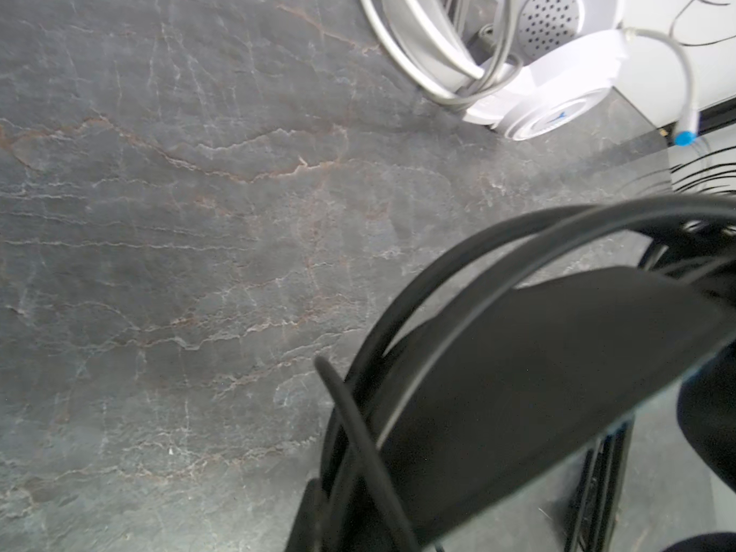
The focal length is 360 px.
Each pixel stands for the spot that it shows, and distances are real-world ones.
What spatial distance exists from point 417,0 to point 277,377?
232 mm

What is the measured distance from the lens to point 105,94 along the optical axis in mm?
156

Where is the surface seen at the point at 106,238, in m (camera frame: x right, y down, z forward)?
(-0.115, -0.015, 0.147)

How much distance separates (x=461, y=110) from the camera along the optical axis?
289 mm

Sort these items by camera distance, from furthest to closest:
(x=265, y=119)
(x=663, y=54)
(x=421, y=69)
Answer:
(x=663, y=54), (x=421, y=69), (x=265, y=119)

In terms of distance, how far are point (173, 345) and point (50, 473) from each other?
0.201ft

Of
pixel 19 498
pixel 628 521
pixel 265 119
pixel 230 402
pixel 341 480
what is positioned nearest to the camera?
pixel 341 480

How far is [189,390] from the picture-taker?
0.158 metres

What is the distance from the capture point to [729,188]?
0.664m

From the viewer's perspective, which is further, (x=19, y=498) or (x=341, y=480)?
(x=19, y=498)

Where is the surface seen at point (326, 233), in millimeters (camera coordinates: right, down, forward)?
(-26, -24, 218)

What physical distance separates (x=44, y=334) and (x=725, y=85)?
892 millimetres

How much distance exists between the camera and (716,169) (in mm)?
680

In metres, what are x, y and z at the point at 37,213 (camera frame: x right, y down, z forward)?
(-0.134, -0.024, 0.134)

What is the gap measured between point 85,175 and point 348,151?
14.7 centimetres

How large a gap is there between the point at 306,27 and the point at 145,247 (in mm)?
168

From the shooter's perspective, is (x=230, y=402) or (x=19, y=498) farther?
(x=230, y=402)

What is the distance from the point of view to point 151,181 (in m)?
0.162

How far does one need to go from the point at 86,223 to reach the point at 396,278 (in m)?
0.175

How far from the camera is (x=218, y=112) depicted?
18.8cm

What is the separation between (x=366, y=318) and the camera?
227 millimetres

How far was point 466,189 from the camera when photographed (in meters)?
0.311
